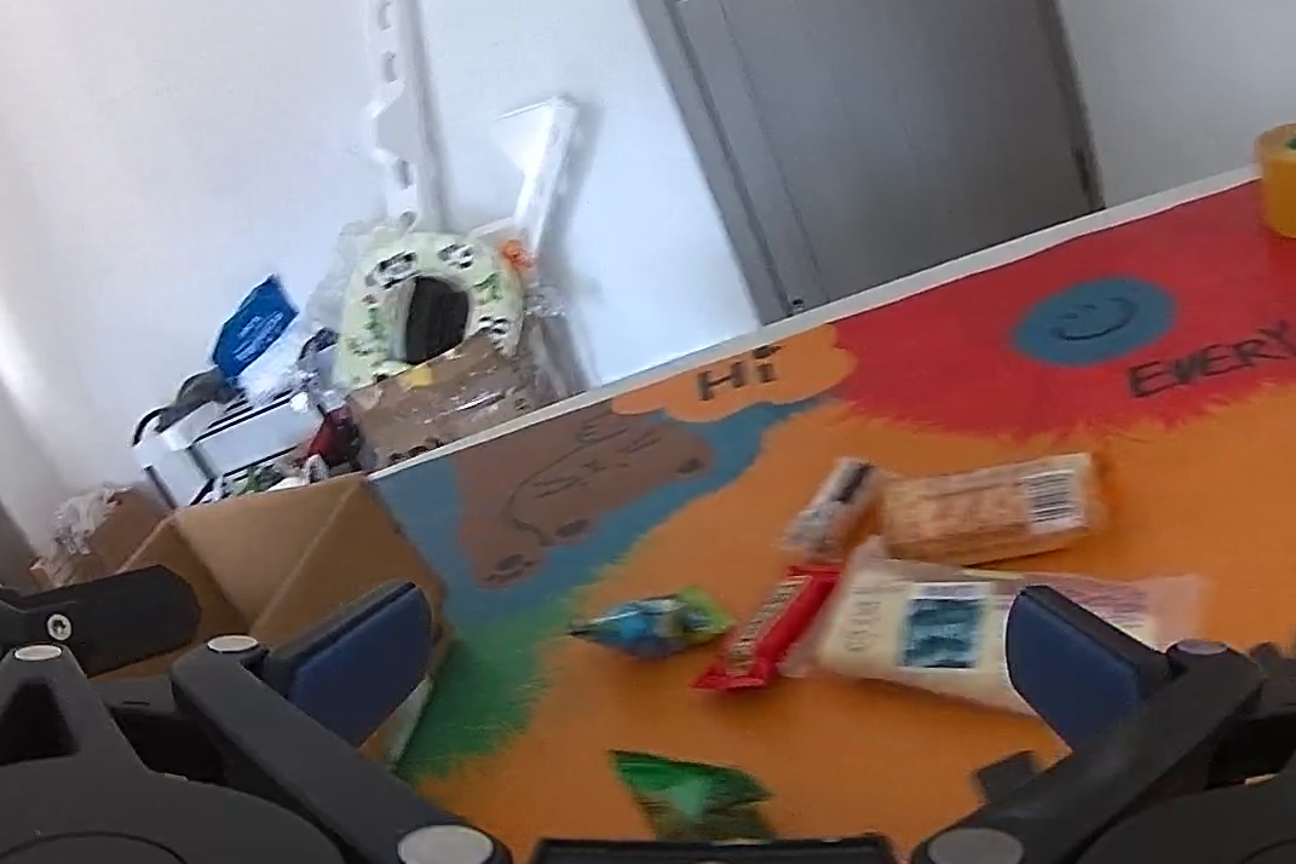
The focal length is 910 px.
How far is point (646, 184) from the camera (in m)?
1.934
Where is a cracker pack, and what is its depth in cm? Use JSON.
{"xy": [991, 506], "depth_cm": 33.2}
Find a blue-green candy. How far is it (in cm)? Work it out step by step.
Pixel: (651, 618)
Edges: (585, 640), (725, 615)
Apparent span = sqrt((725 - 585)^2 + (640 - 615)^2) = 142 px
Real span ≈ 5.7 cm
Distance = focal length * real span / apparent span = 910 * 5.7 / 142 = 36.5 cm
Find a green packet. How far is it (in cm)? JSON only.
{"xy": [687, 793], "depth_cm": 24.6}
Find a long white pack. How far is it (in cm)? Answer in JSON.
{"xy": [929, 629], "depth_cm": 28.6}
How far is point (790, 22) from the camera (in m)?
1.792
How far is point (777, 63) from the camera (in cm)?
182.9
